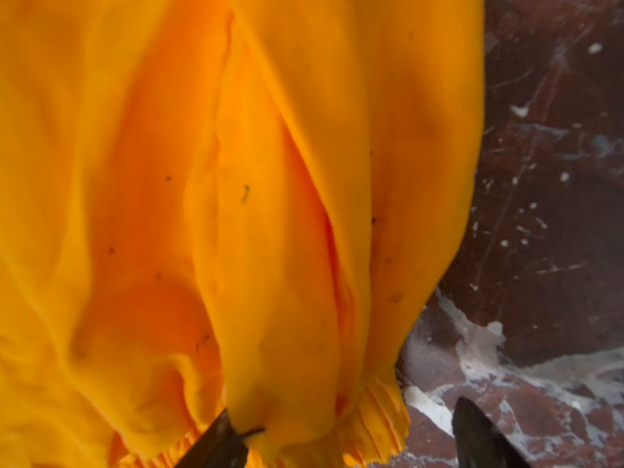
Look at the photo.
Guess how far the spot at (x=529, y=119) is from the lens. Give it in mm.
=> 82
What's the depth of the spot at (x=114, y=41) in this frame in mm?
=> 79
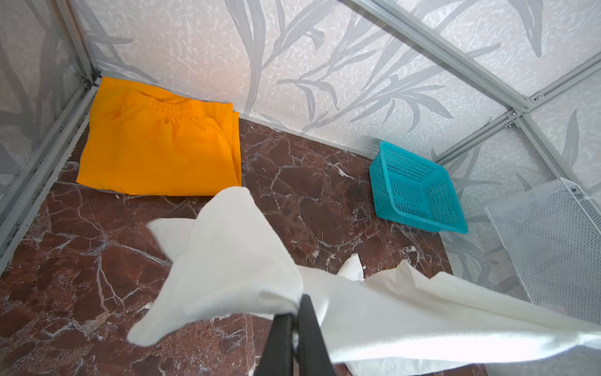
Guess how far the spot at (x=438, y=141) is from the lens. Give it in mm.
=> 837
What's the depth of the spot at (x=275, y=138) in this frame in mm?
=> 669
